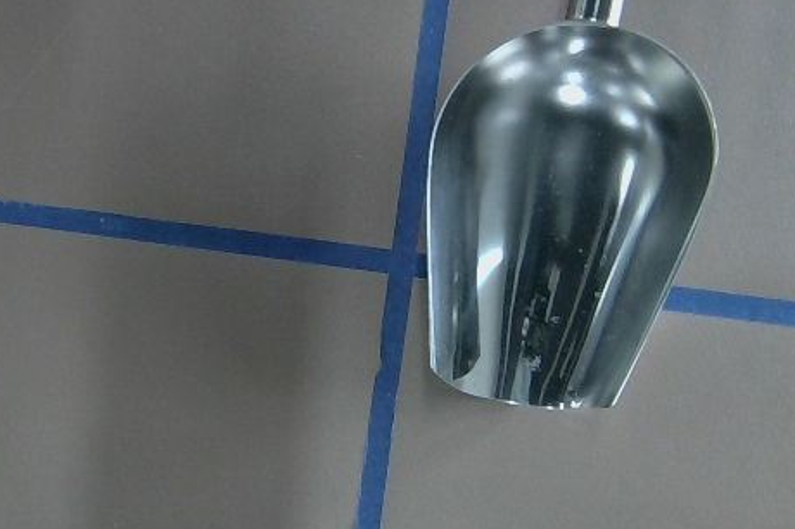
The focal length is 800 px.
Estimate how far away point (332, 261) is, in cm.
32.8
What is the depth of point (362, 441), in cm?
32.7
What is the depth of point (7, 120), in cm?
34.2
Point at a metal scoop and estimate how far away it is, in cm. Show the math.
Location: (567, 237)
Edges: (476, 64), (716, 134)
Span in the image = sqrt((716 - 476)^2 + (134 - 64)^2) = 250 px
Physical span ≈ 8.5 cm
Depth = focal length * physical span / span in the image = 800 * 8.5 / 250 = 27.2 cm
